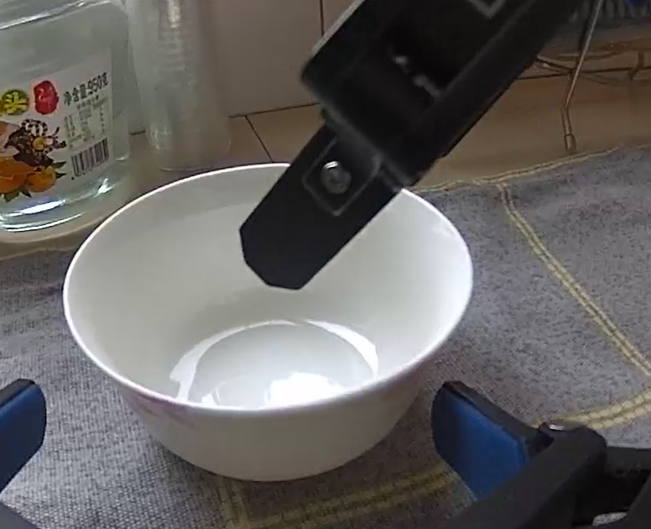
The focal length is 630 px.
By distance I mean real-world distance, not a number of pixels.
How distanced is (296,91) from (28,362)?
0.852ft

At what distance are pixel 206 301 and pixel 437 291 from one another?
77mm

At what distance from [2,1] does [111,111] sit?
0.076 meters

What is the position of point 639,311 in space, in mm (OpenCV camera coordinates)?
(126, 19, 227)

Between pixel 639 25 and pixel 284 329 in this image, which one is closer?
pixel 284 329

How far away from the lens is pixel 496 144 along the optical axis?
1.139 feet

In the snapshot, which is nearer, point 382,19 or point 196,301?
point 382,19

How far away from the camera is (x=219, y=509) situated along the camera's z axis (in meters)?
0.161

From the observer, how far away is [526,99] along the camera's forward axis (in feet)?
1.321

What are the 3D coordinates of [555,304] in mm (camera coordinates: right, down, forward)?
(90, 16, 232)

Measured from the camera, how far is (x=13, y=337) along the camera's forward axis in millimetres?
215

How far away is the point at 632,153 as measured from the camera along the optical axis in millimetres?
336

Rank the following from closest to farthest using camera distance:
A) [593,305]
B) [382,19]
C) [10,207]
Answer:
[382,19]
[593,305]
[10,207]

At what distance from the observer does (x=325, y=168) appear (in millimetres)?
108

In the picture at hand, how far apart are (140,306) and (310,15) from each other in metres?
0.258

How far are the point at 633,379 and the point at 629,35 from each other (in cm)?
23.7

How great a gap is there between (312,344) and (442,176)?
14.9cm

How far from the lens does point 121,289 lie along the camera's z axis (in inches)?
7.05

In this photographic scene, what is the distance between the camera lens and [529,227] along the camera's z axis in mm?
274

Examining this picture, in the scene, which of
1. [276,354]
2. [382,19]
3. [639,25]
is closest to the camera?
[382,19]

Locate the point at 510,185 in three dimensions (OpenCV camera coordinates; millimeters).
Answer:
(94, -39, 304)

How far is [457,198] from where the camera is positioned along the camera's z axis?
0.289 m

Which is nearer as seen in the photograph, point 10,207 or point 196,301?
point 196,301
